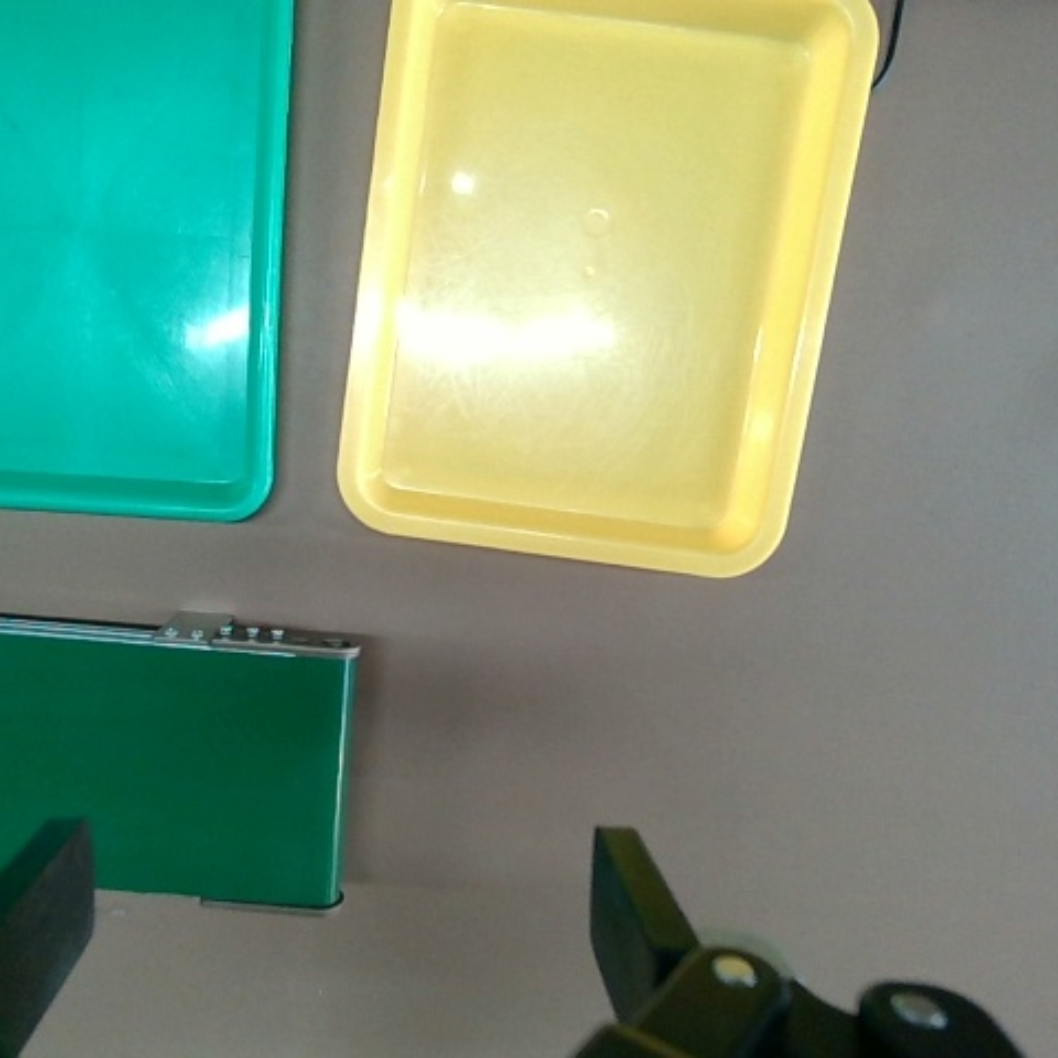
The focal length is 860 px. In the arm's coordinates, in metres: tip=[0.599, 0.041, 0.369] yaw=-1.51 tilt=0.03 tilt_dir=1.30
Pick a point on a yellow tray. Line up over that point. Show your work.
Yellow tray: pixel (613, 177)
Going straight down, the gripper lands at: (403, 566)
Gap right in the picture ≈ 0.127 m
Gap up in the picture ≈ 0.230 m
Picture right, in the arm's axes = (cos(yaw), sin(yaw)) = (cos(-1.51), sin(-1.51)) = (0.061, -0.998)
Picture up, in the arm's axes = (-sin(yaw), cos(yaw)) = (0.998, 0.061)
Move = gap right · picture right + gap up · picture up = 0.127 · (0.061, -0.998) + 0.230 · (0.998, 0.061) = (0.237, -0.113) m
New position = tip + move = (0.599, 0.041) + (0.237, -0.113) = (0.836, -0.072) m
Distance to move = √(0.237² + (-0.113)²) = 0.263 m
Lined up already (within 0.02 m)? 0.263 ≥ 0.02, so no
